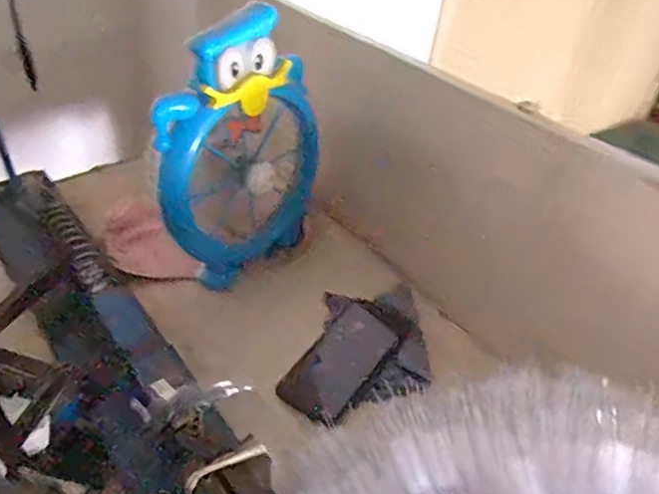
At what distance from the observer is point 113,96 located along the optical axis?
124.4cm

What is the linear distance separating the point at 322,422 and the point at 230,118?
0.341m

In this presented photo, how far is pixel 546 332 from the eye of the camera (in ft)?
2.412

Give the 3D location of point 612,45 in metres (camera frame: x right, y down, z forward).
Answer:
(1.110, -0.793, 2.301)

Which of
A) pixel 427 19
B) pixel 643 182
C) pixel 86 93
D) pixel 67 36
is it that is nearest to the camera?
pixel 643 182

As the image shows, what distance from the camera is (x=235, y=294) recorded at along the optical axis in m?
0.741

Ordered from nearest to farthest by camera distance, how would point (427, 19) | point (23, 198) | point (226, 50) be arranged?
1. point (226, 50)
2. point (23, 198)
3. point (427, 19)

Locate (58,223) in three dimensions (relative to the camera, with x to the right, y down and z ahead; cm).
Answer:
(-40.4, -3.5, 81.7)

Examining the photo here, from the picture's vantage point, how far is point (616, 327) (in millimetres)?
712

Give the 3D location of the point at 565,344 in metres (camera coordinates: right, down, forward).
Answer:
(0.296, 0.123, 0.727)

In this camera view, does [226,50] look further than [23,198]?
No

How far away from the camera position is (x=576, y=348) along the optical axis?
72.4cm

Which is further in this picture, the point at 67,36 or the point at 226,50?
the point at 67,36

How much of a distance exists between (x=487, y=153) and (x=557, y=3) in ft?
5.270

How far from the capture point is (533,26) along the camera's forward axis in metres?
2.082

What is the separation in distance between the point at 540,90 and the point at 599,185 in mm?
1765

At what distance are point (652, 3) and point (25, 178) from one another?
2.361 meters

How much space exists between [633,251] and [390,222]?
30.0 cm

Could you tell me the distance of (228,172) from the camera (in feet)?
2.174

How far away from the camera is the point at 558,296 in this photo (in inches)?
29.08

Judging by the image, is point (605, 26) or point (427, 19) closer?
point (427, 19)

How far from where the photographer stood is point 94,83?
118.4 centimetres

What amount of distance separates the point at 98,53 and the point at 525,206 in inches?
35.30
